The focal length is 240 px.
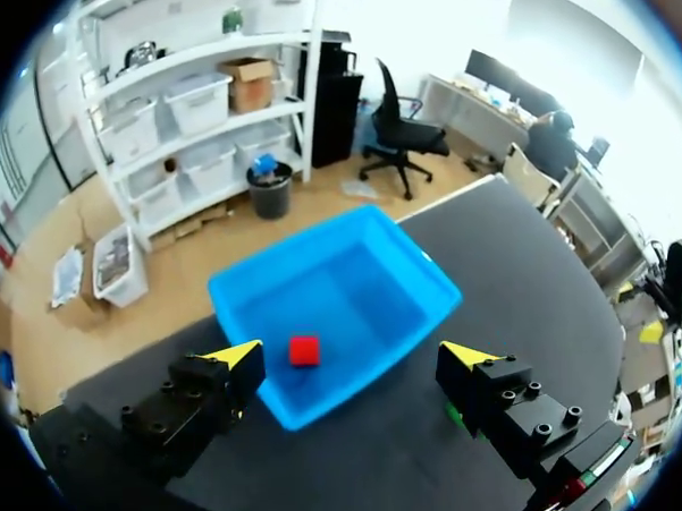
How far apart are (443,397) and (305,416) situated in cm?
17.8

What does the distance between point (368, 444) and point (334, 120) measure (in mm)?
1652

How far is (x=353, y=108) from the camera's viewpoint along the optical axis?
1.40 metres

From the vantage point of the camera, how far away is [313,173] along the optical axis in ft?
5.33

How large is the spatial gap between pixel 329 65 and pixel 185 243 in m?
1.39

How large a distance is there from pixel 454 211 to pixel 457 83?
2374mm

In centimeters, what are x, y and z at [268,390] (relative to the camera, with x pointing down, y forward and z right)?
(11.3, 17.2, -6.2)

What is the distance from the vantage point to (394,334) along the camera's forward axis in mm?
281

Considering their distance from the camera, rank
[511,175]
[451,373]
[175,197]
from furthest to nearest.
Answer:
1. [511,175]
2. [175,197]
3. [451,373]

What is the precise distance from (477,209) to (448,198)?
73 mm

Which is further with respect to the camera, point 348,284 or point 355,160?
point 355,160

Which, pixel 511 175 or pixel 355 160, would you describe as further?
pixel 355 160

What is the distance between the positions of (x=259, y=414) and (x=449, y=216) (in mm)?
452

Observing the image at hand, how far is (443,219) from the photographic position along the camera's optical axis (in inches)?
16.68

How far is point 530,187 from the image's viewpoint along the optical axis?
3.807 ft

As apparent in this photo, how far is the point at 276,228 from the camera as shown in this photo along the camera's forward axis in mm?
1304

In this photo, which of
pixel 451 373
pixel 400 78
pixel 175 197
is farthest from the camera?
pixel 400 78

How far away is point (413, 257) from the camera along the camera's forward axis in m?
0.28

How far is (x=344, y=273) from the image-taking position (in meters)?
0.32

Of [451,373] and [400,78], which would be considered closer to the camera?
[451,373]

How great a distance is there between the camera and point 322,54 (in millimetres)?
1091

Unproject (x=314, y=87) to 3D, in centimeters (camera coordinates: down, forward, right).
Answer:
(-87.6, 102.3, -14.5)

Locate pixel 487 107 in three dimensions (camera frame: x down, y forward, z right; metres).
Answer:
(-1.387, 1.591, 1.336)
